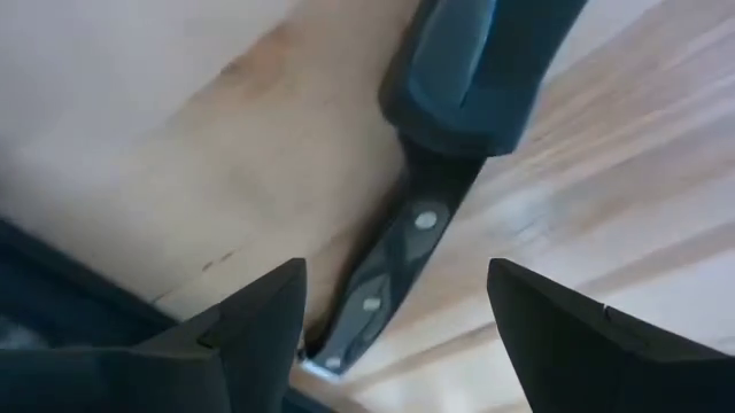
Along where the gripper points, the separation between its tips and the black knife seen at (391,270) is 0.013 m.
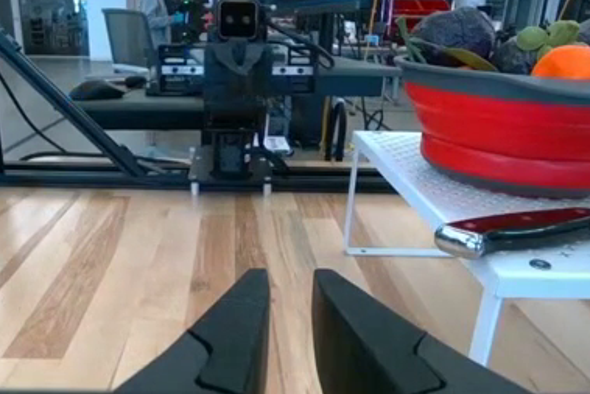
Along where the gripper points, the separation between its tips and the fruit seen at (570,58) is 0.208 m.
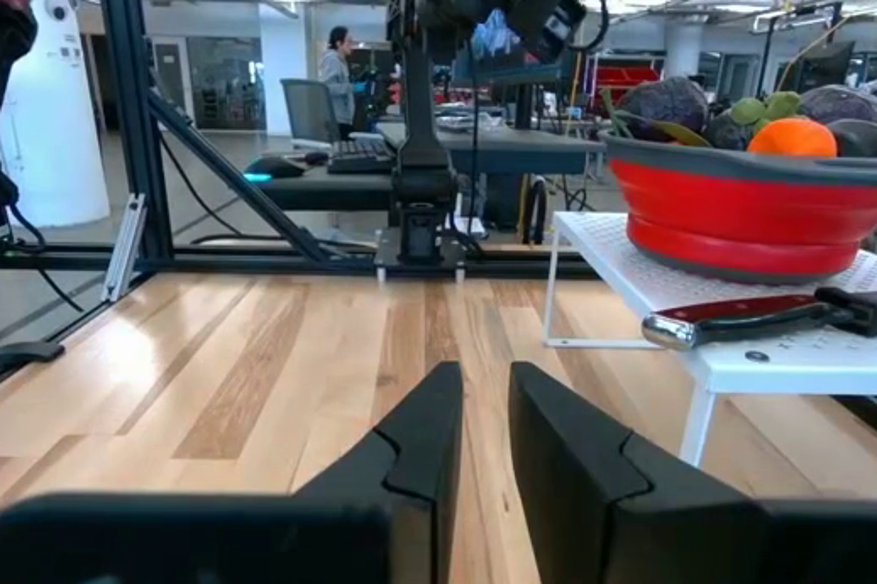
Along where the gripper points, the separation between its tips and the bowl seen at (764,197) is 0.194 m.
